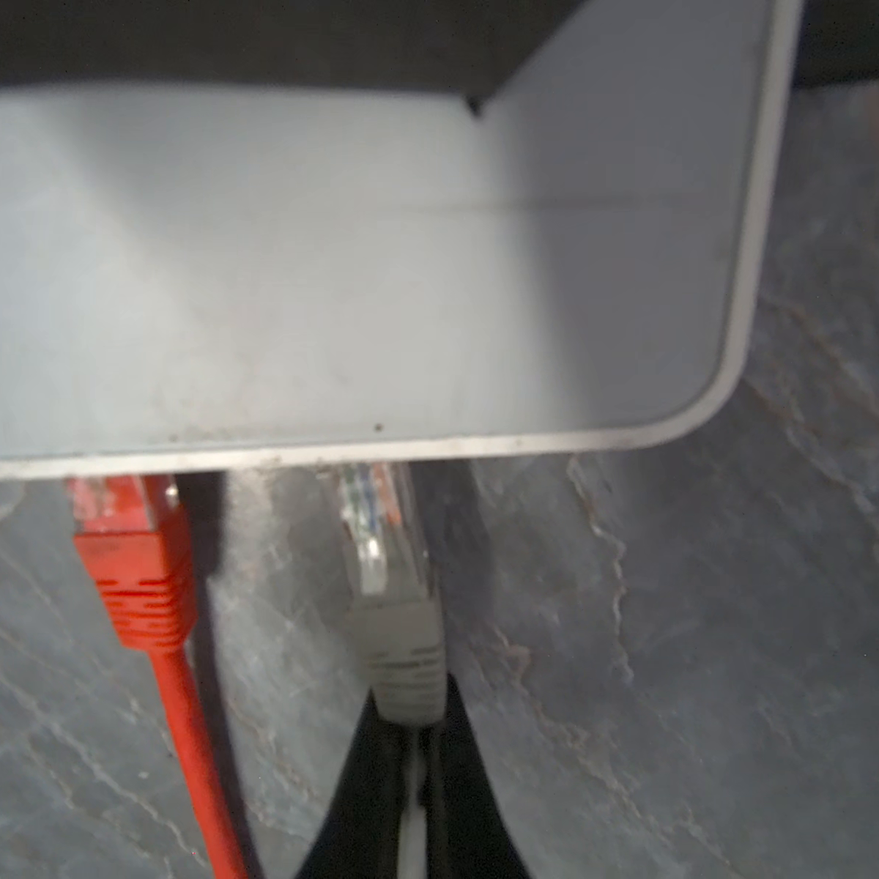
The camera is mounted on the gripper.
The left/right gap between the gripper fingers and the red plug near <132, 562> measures 4.2 cm left.
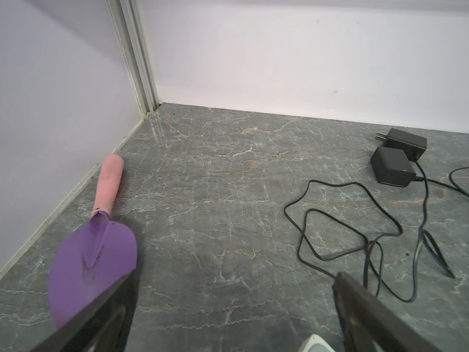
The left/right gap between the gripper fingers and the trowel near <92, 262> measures 12.1 cm left.
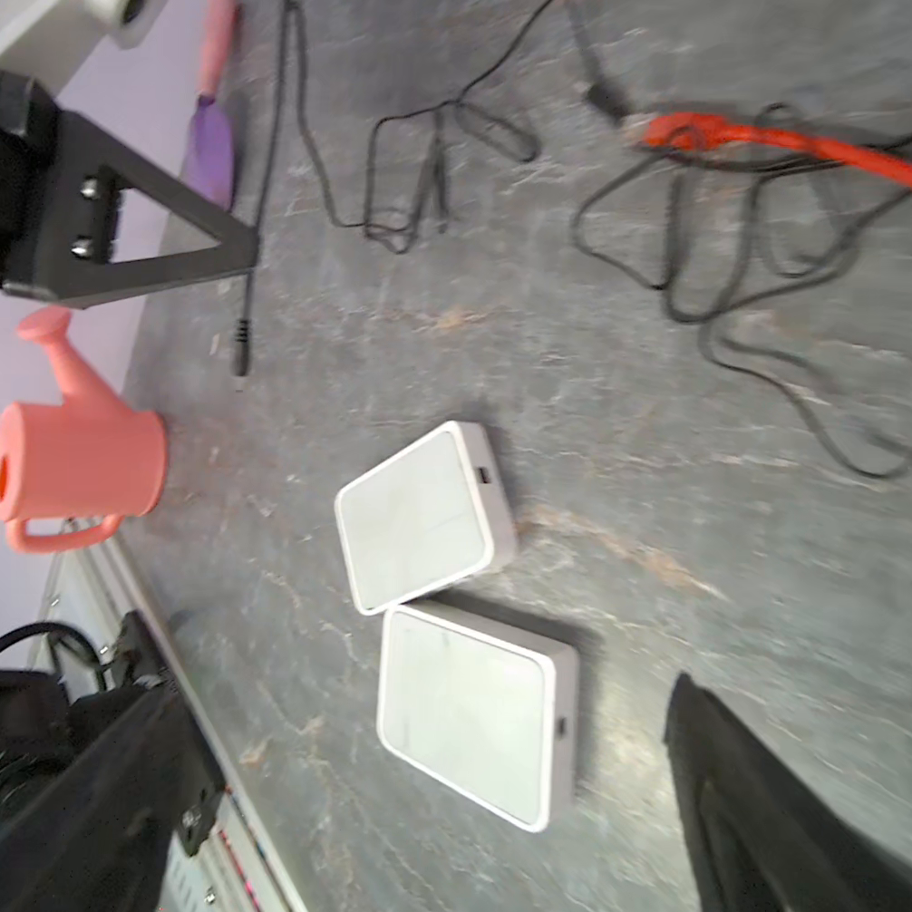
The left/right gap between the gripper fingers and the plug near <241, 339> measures 14.7 cm left.
